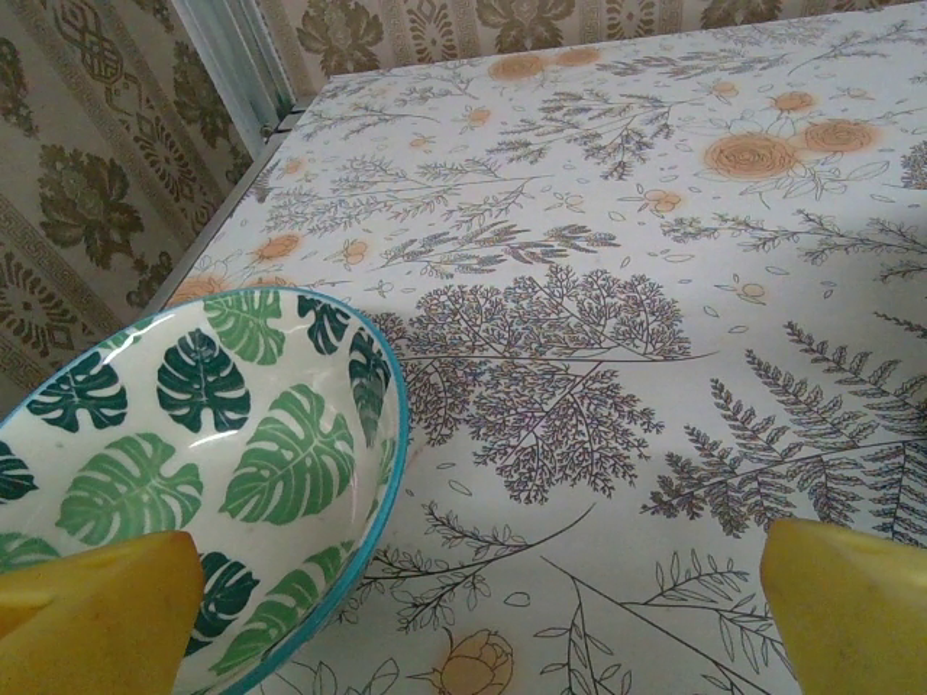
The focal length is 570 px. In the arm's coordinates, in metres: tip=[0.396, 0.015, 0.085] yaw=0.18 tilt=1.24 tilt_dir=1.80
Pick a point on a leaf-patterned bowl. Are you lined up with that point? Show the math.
Leaf-patterned bowl: at (217, 435)
Where the gripper would land if lowered vertically: (524, 671)
Gap right in the image ≈ -0.096 m
Gap up in the image ≈ 0.071 m
Image right, in the arm's axes = (cos(yaw), sin(yaw)) = (cos(0.18), sin(0.18)) = (0.984, 0.179)
Image up, in the arm's axes = (-sin(yaw), cos(yaw)) = (-0.179, 0.984)
Move = gap right × image right + gap up × image up = -0.096 × (0.984, 0.179) + 0.071 × (-0.179, 0.984) = (-0.107, 0.053) m
Target = tip + move = (0.396, 0.015) + (-0.107, 0.053) = (0.289, 0.068) m
Length of the move = √((-0.107)² + 0.053²) = 0.119 m
Lined up (within 0.02 m)? 0.119 ≥ 0.02, so no
